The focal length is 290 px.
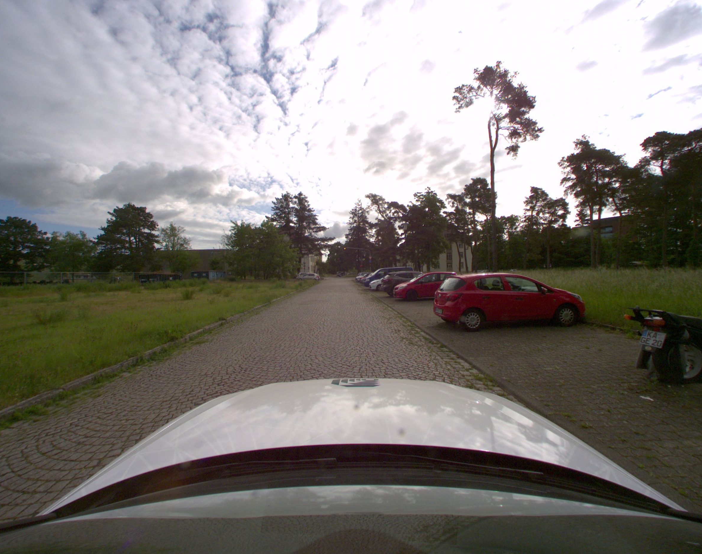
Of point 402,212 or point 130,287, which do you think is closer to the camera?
point 130,287

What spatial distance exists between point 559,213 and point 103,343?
78.6 metres

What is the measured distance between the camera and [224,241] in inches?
1868

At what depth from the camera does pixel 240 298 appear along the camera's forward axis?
17.0 meters

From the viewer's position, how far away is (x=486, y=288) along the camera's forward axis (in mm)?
8247

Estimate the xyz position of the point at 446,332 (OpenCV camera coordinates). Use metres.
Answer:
(2.42, 1.39, 7.36)

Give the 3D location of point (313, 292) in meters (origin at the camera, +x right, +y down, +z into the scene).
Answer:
(-3.02, 1.23, 23.23)

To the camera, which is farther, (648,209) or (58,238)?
(58,238)

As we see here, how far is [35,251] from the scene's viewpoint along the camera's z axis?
228 feet

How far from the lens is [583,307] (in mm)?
7610

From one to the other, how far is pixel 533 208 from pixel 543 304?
7639cm

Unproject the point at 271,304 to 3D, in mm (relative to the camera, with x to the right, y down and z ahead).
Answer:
(-4189, 1415, 15237)

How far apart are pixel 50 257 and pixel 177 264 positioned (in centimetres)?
2888

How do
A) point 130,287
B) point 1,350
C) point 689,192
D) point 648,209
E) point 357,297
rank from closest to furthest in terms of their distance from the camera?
point 1,350, point 357,297, point 130,287, point 689,192, point 648,209

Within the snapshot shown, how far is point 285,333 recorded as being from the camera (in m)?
7.42

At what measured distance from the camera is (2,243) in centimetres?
6472

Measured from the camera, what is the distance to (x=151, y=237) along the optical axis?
69.8 metres

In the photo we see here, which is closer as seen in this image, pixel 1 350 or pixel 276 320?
pixel 1 350

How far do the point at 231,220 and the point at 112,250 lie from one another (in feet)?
117

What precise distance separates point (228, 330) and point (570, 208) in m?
80.2

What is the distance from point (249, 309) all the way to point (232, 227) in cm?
3956

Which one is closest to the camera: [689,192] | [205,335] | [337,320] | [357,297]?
[205,335]

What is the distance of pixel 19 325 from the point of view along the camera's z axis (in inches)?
359
